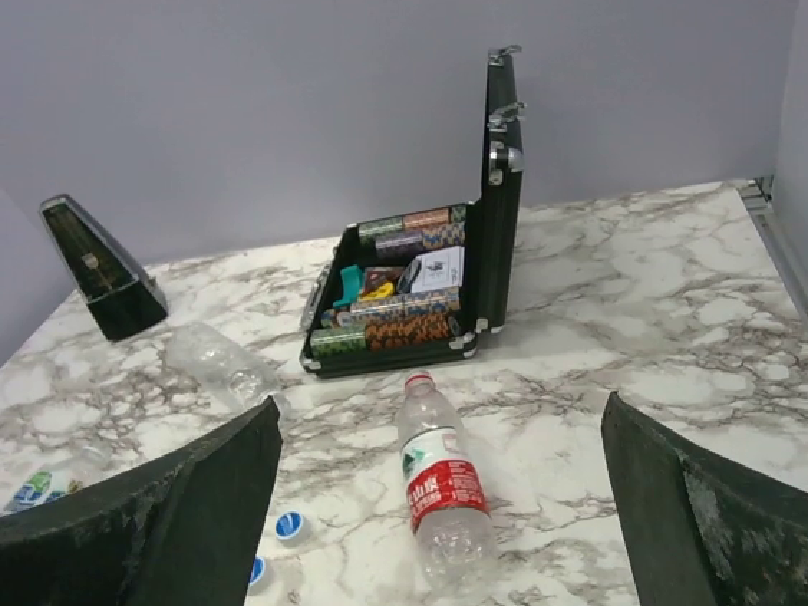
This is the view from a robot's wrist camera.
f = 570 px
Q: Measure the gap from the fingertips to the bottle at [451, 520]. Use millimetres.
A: It's 309 millimetres.
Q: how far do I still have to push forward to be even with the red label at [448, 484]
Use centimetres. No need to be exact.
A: About 12 centimetres along the axis.
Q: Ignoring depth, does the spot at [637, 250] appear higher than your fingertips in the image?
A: Yes.
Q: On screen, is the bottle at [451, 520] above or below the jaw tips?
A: In the shot, the bottle at [451, 520] is below the jaw tips.
